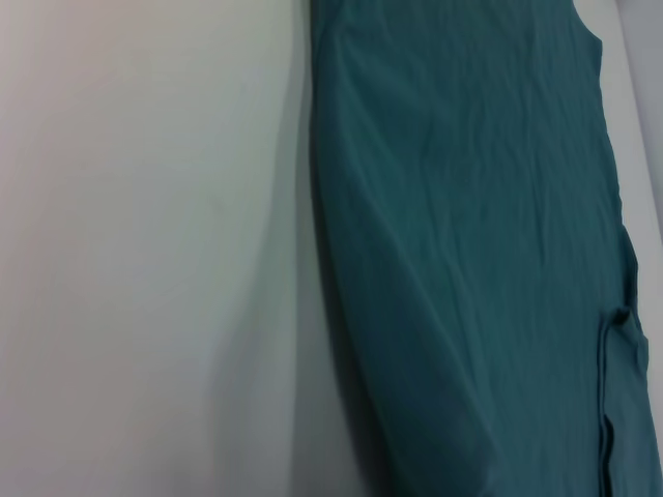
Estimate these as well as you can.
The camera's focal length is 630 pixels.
What's the distance from my viewpoint to the teal shirt at (477, 238)? In millimeters, please. about 339 millimetres
What's the straight distance from the point at (543, 339) over to the teal shirt at (477, 238)? In millimeters, please. about 93 millimetres
distance camera the point at (379, 351)
In millimeters, please. about 220 millimetres
Estimate how far from the lens the point at (639, 379) is. In millimeters, please. about 537 millimetres
